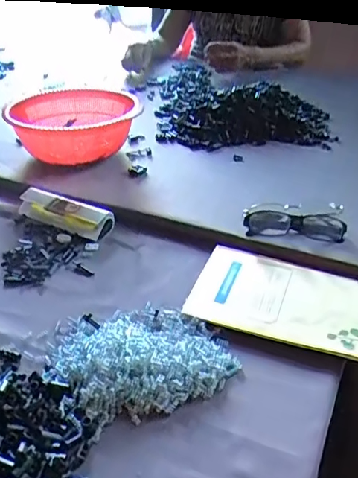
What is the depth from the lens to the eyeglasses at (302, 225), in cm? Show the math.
Edge pixels: (242, 216), (347, 225)
Actual span across the view ≈ 14.3 cm
Span in pixels = sqrt((347 - 242)^2 + (225 - 216)^2) = 105 px
Focal length ≈ 490 px
Distance from the camera = focal length * actual span / span in pixels = 490 * 14.3 / 105 = 66.7 cm
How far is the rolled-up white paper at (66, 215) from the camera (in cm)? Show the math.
Edge pixels: (19, 197), (113, 228)
Actual span across the view ≈ 14.6 cm
Span in pixels = sqrt((113 - 19)^2 + (228 - 197)^2) = 99 px
Distance from the camera = focal length * actual span / span in pixels = 490 * 14.6 / 99 = 72.3 cm
